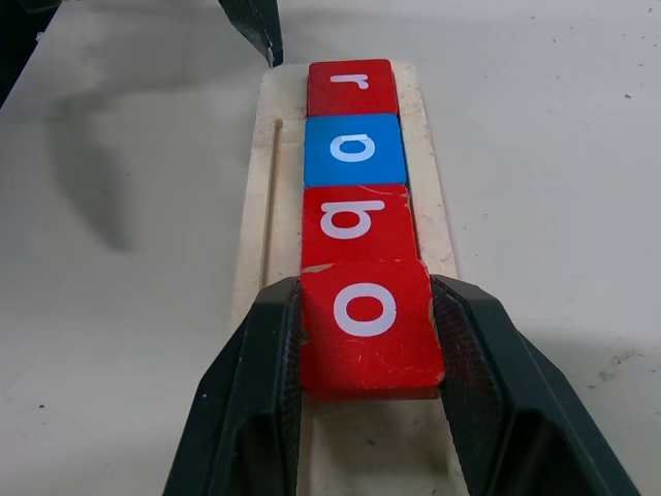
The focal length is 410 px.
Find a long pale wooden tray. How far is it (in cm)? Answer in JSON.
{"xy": [364, 448], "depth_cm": 9.1}
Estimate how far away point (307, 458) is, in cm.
9.0
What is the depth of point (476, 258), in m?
0.121
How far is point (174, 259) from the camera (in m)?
0.123
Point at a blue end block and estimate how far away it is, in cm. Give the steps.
Pixel: (352, 150)
Edges: (305, 152), (402, 148)
Apparent size = √((402 - 305)² + (152 - 148)²) = 97 px
Physical size ≈ 3.1 cm
Distance from the camera = focal length · physical size / apparent size = 410 · 3.1 / 97 = 13.1 cm
